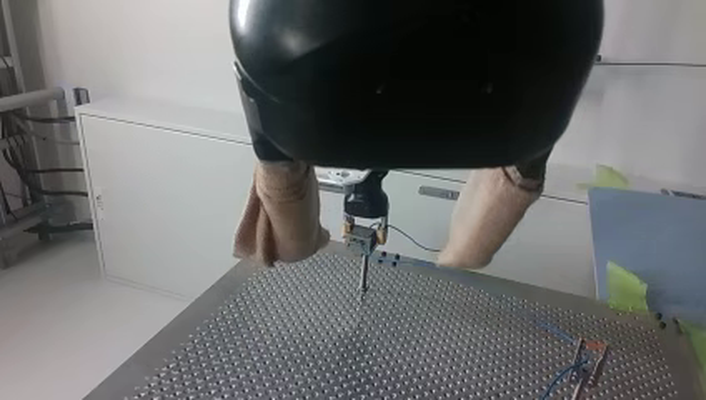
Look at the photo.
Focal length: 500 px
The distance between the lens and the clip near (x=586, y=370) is 65.4 centimeters.
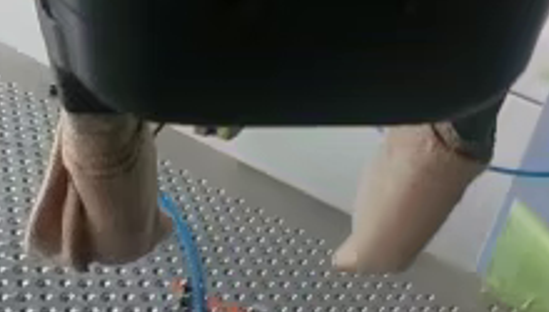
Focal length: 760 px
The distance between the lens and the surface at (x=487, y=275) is 68.2 centimeters.
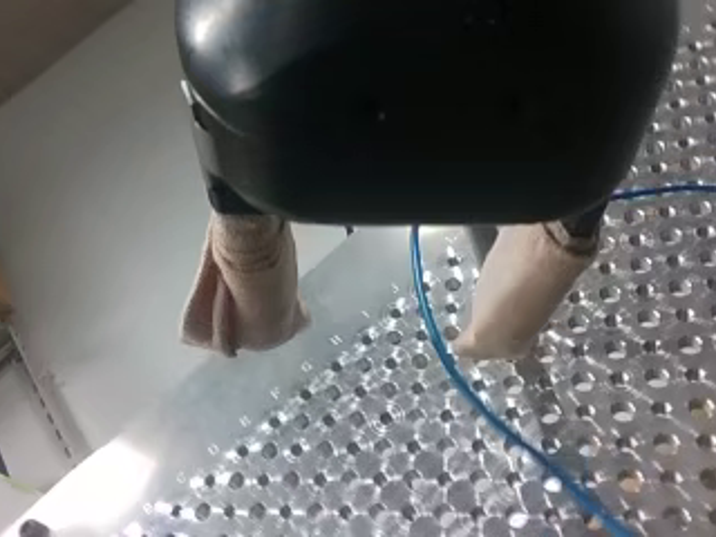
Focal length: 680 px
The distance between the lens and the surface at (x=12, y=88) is 222.9 centimeters.
